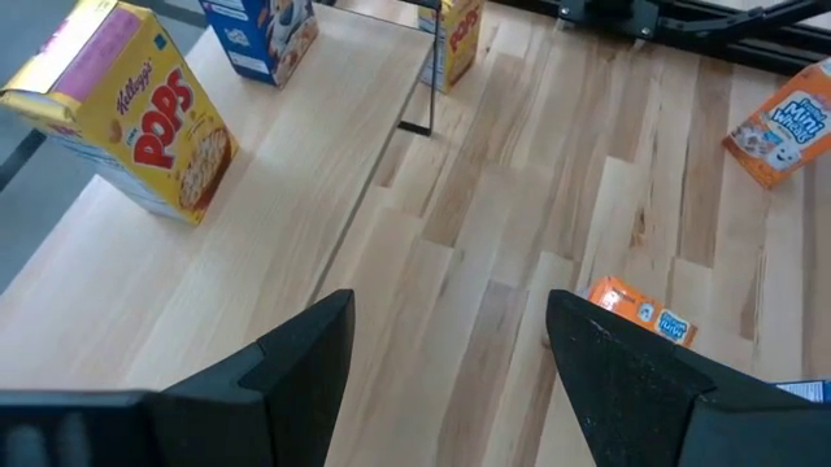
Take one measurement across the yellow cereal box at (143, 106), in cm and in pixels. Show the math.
Physical size ≈ 12.4 cm
Opposite edges: (50, 38), (226, 167)
Size in pixels = √((226 − 50)² + (167 − 38)²) = 218 px
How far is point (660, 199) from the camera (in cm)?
47.5
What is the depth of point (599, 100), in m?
0.530
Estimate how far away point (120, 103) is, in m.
0.213
